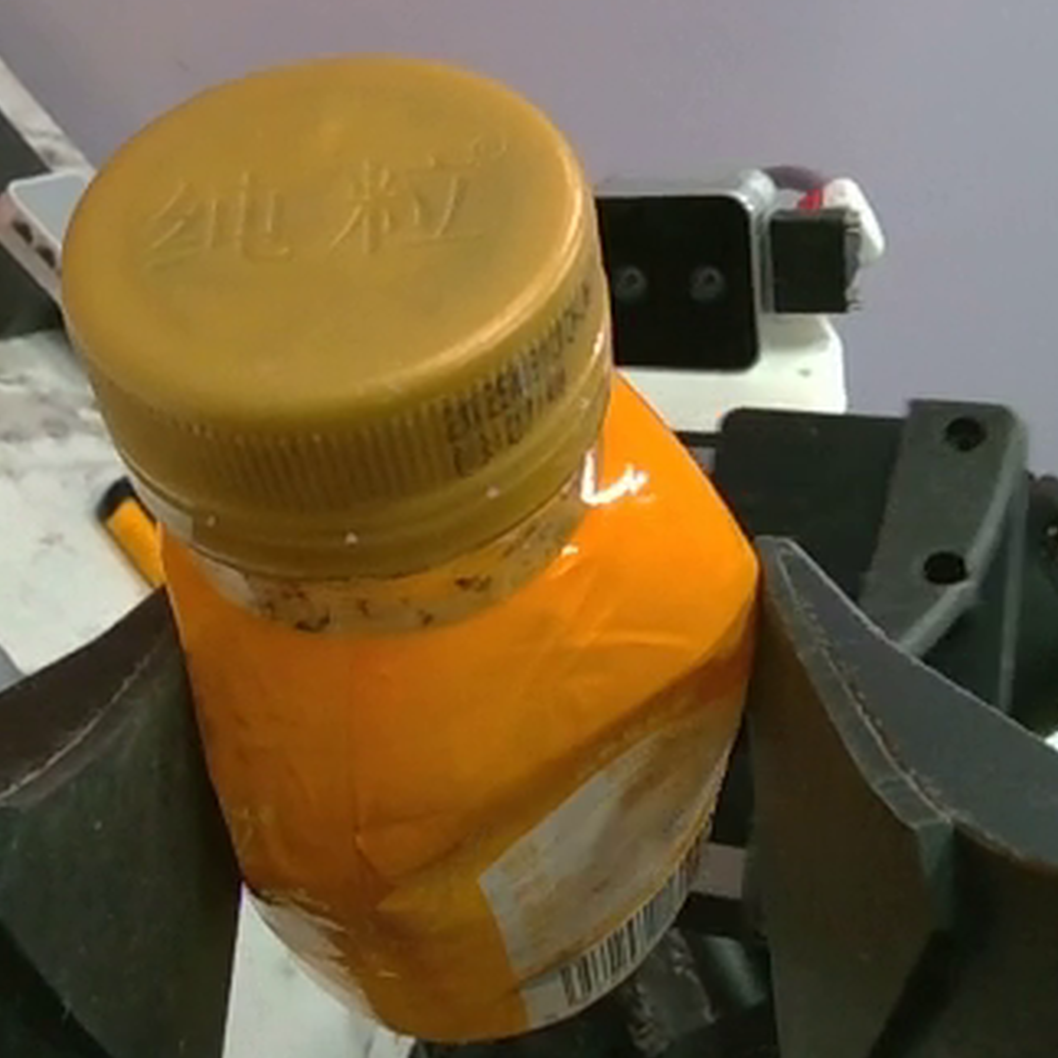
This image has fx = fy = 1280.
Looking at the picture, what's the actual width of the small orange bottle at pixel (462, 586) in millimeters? 49 mm
